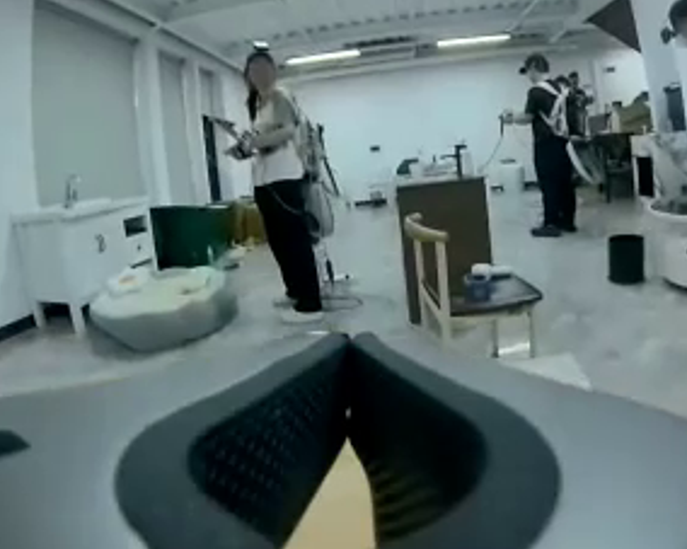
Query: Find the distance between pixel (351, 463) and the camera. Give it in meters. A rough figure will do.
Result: 0.60m
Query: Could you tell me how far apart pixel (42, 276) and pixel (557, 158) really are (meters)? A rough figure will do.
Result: 4.22m
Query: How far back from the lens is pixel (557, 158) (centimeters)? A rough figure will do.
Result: 293cm
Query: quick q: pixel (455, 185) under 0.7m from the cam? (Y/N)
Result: N
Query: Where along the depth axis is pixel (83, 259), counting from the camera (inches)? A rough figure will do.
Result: 88in
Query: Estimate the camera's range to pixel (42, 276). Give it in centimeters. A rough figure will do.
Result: 216cm
